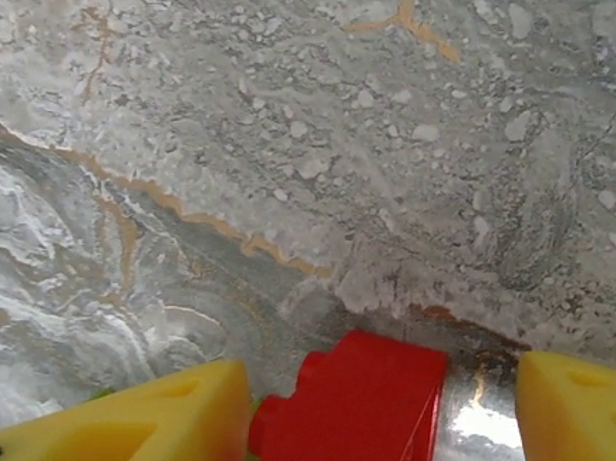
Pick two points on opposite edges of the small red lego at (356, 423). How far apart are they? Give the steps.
Real size ≈ 3.1 cm
Edges: (252, 421), (436, 425)
Apparent size = √((436 − 252)² + (425 − 421)²) = 184 px
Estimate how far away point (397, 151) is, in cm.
9.9
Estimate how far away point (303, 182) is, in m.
0.106
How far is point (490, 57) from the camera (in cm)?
9.2
